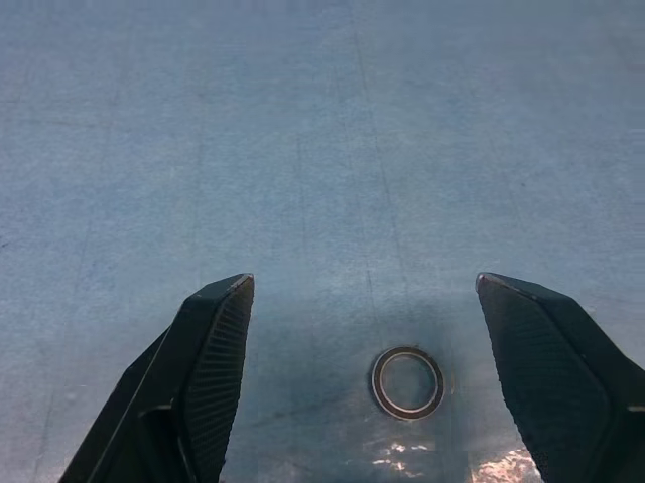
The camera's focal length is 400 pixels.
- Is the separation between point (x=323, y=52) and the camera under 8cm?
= no
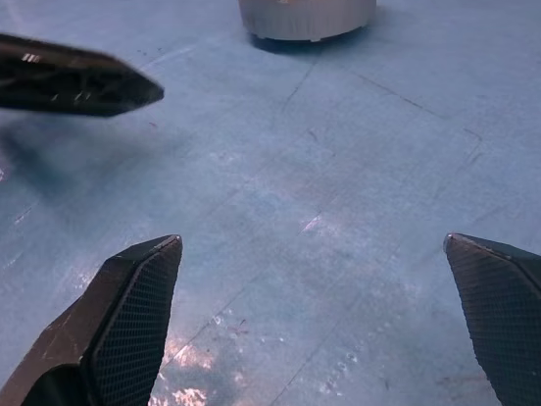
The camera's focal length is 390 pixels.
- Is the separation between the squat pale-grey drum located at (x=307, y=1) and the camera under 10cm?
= no
